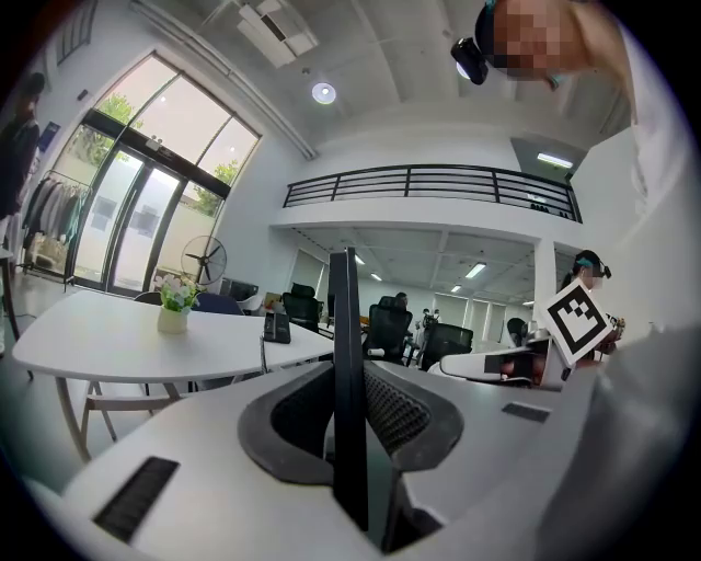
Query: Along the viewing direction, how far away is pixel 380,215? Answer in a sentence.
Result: The range from the camera to pixel 380,215 is 251.5 centimeters.
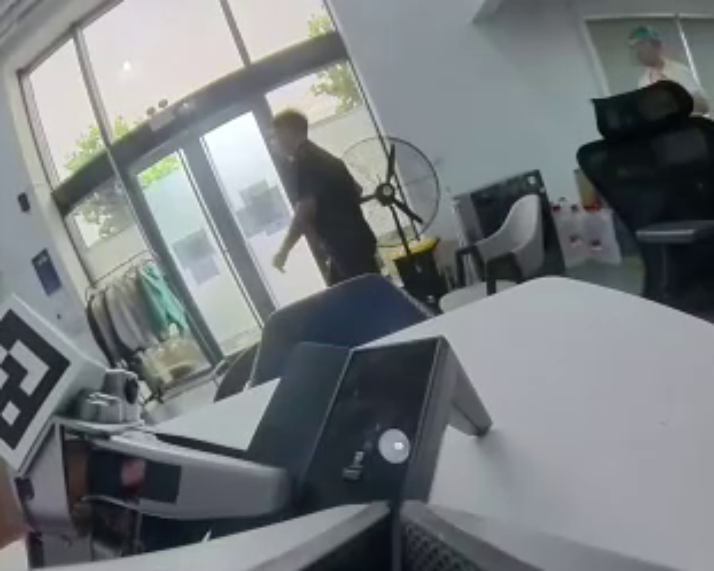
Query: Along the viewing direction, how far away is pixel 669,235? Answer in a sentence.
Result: The range from the camera to pixel 669,235 is 47.6 centimeters.
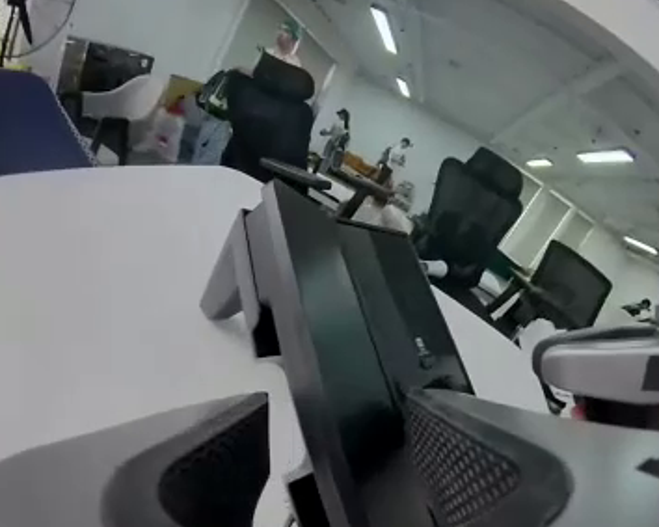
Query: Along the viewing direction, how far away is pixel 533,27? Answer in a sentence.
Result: The range from the camera to pixel 533,27 is 162.5 centimeters.
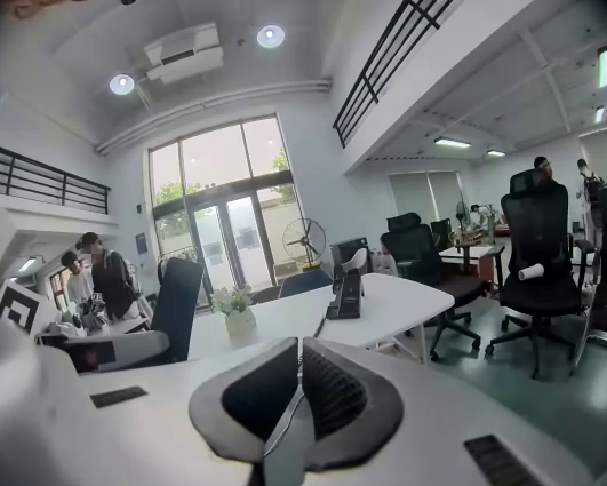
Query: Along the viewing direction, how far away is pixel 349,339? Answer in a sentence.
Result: The range from the camera to pixel 349,339 is 40.4 centimeters.
